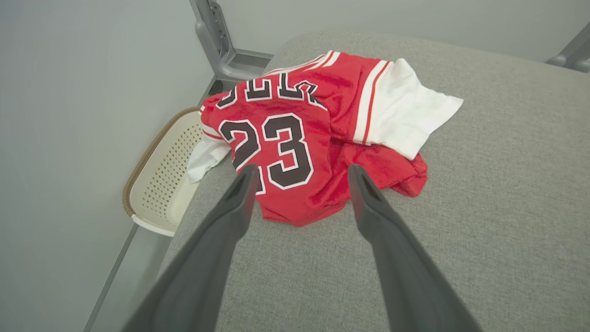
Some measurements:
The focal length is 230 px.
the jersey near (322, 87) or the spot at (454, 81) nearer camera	jersey near (322, 87)
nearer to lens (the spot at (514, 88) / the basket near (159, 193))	spot at (514, 88)
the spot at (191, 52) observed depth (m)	0.619
